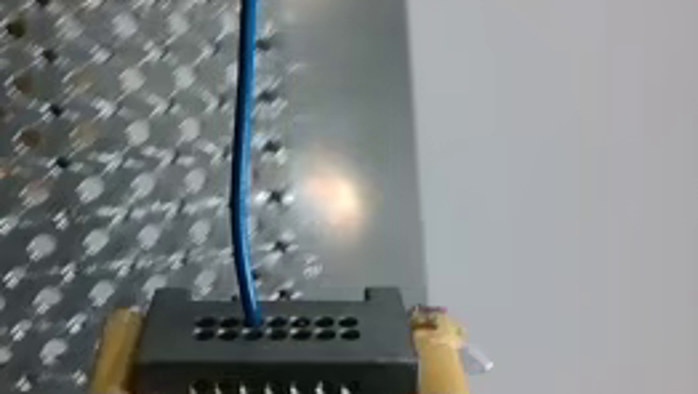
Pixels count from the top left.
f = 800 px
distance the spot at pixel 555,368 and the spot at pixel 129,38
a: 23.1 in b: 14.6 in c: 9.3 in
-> c
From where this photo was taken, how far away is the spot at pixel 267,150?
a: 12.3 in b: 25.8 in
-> a
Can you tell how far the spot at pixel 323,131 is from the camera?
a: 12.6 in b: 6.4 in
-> a
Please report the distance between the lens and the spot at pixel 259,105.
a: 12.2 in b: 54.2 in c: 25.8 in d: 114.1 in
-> a
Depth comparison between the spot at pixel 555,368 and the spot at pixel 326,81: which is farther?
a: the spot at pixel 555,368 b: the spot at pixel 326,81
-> a
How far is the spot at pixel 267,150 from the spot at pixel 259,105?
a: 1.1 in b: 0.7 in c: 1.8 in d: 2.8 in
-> b
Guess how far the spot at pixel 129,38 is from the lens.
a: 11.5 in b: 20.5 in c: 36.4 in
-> a
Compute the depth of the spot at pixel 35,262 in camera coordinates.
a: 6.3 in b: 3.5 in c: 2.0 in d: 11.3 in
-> d
